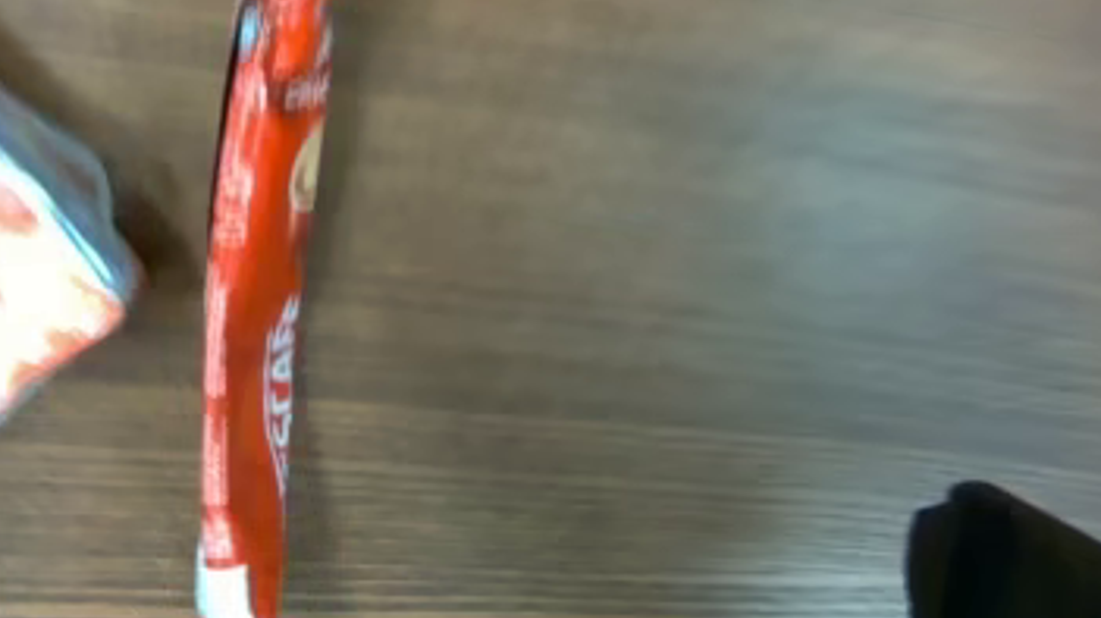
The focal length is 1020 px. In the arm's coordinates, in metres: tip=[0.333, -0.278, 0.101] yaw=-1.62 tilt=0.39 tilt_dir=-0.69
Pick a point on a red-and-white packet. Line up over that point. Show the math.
Red-and-white packet: at (280, 64)
Spot straight below the gripper: (321, 265)
Offset right in the image ≈ -0.010 m
Offset up in the image ≈ 0.041 m
Image right, in the arm's axes = (cos(yaw), sin(yaw)) = (cos(-1.62), sin(-1.62)) = (-0.049, -0.999)
Image up, in the arm's axes = (-sin(yaw), cos(yaw)) = (0.999, -0.049)
Move = offset right * image right + offset up * image up = -0.010 * (-0.049, -0.999) + 0.041 * (0.999, -0.049) = (0.041, 0.008) m
New position = tip + move = (0.333, -0.278) + (0.041, 0.008) = (0.374, -0.270) m
Length of the move = sqrt(0.041^2 + 0.008^2) = 0.042 m
Lined up to begin with (within 0.02 m)? 0.042 >= 0.02, so no
